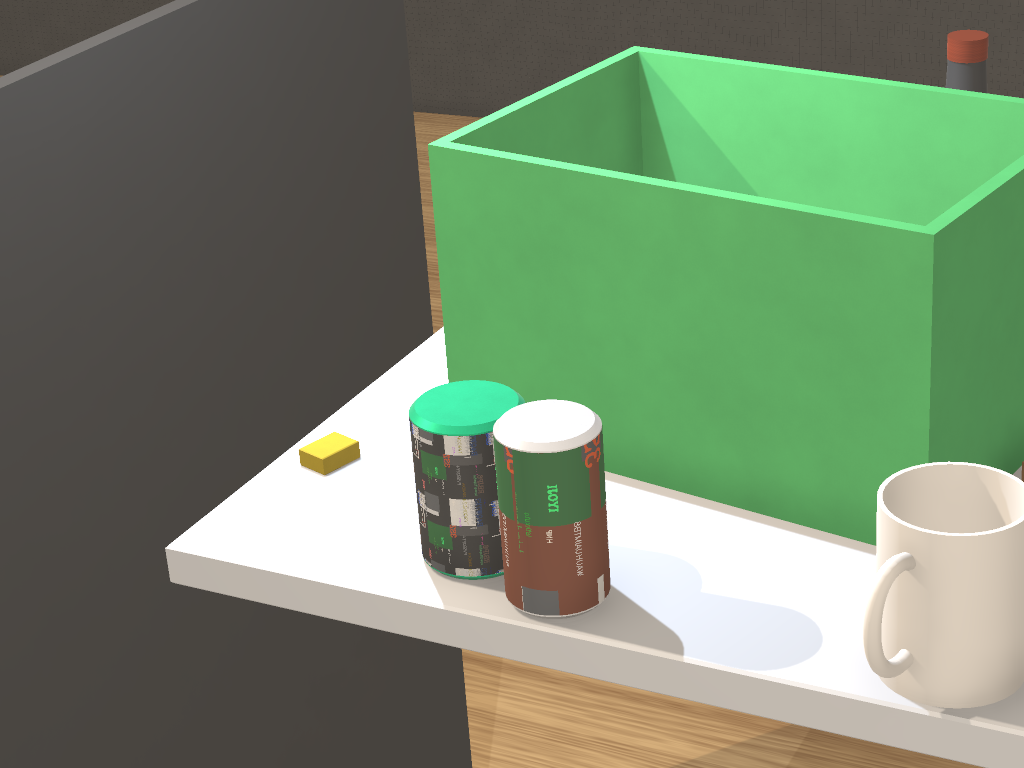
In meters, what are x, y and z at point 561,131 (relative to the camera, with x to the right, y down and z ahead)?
(0.037, -0.188, 1.518)

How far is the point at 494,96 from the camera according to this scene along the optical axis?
5057 mm

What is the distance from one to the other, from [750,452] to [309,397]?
745 millimetres

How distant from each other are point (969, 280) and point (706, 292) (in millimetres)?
167

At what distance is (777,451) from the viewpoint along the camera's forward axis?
132.8cm

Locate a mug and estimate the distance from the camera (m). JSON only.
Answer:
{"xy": [948, 585], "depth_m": 1.110}

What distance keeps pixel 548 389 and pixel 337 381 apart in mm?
642

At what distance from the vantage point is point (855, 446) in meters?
1.29

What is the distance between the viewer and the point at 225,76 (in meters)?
1.79

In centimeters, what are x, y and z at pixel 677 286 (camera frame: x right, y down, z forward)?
(10.7, -6.3, 132.6)

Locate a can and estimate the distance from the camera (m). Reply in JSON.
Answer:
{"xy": [552, 508], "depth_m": 1.217}

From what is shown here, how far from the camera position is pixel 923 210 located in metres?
1.48

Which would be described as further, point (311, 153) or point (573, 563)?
point (311, 153)

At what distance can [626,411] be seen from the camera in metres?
1.39

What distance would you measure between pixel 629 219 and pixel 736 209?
8.3 centimetres

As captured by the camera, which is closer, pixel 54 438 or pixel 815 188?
pixel 815 188

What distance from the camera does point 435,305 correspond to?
402.9 centimetres

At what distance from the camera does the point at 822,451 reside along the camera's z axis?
4.286 feet

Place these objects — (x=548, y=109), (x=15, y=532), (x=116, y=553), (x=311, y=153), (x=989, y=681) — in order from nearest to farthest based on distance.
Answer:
(x=989, y=681) < (x=548, y=109) < (x=15, y=532) < (x=116, y=553) < (x=311, y=153)
